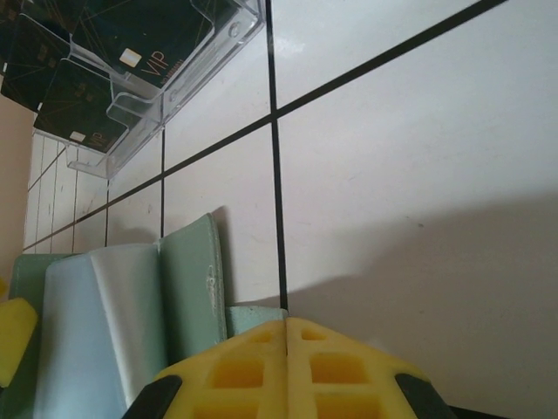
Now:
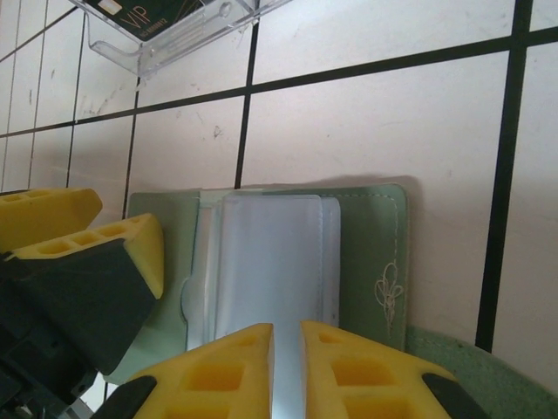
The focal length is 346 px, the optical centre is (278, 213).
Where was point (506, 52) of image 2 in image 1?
[270, 123]
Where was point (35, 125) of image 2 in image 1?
[52, 230]
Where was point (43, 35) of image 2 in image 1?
[56, 161]
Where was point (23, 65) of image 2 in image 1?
[45, 186]
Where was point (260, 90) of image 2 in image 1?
[168, 174]
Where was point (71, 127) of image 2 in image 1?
[73, 226]
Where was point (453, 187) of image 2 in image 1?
[259, 214]
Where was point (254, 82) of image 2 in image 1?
[165, 169]
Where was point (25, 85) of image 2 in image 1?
[46, 201]
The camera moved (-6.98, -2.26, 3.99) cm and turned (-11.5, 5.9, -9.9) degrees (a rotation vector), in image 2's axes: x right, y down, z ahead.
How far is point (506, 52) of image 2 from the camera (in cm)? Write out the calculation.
In image 1: (270, 123)
Lens distortion: small
Without the rotation = (270, 123) rotated by (11.5, -5.9, 9.9) degrees = (255, 40)
Parallax in x = 255 - 506 = -251 px
Pixels from centre = 255 - 278 = -23 px
Depth = (focal length · move right - pixels from centre · move ahead) / parallax = (346 · (-6.98) - (-23) · 3.99) / (-251) = (-2415.08 - (-91.77)) / (-251) = -2323.31 / (-251) = 9.3 cm
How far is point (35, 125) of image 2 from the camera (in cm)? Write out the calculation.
In image 1: (52, 230)
Lens distortion: small
Without the rotation = (52, 230) rotated by (11.5, -5.9, 9.9) degrees = (-2, 112)
Parallax in x = -2 - 35 = -37 px
Pixels from centre = -2 - 278 = -280 px
Depth = (focal length · move right - pixels from centre · move ahead) / parallax = (346 · (-6.98) - (-280) · 3.99) / (-37) = (-2415.08 - (-1117.2)) / (-37) = -1297.88 / (-37) = 35.1 cm
